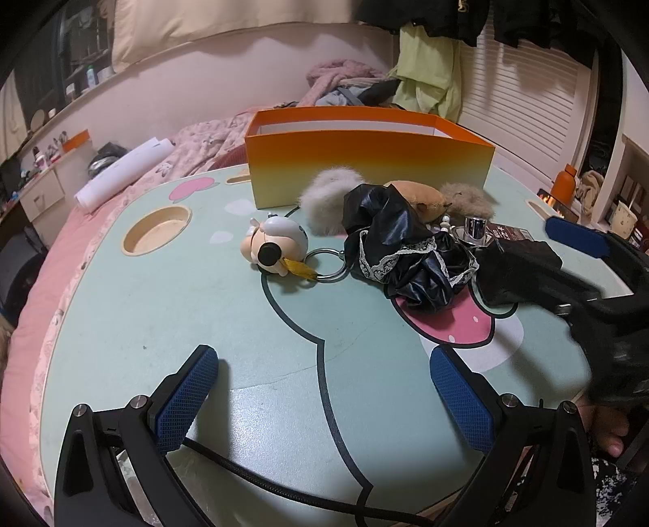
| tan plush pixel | (418, 195) |
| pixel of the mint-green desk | (170, 324) |
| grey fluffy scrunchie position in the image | (329, 195) |
